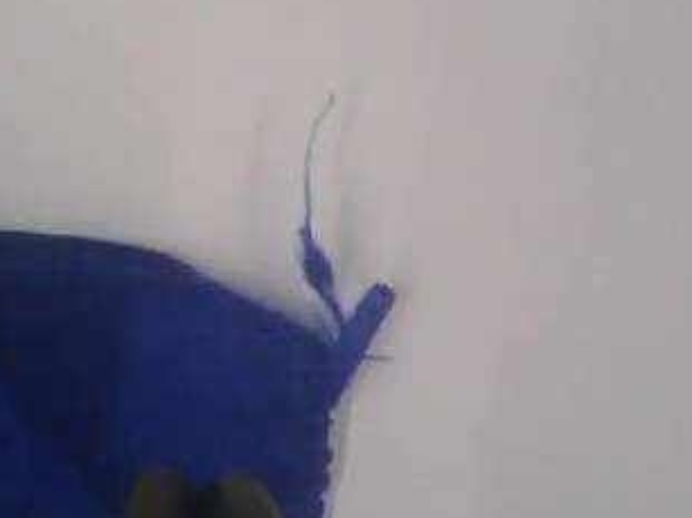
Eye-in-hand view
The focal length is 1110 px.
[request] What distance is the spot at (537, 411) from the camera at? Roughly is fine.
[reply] 211 millimetres
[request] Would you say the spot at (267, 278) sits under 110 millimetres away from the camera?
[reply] no
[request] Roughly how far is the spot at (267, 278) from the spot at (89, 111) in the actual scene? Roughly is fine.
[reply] 45 millimetres
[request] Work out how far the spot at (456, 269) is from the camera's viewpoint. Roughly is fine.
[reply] 210 millimetres
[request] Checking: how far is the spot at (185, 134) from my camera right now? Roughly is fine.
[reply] 204 millimetres
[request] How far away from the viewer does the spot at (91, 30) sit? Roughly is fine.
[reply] 202 millimetres
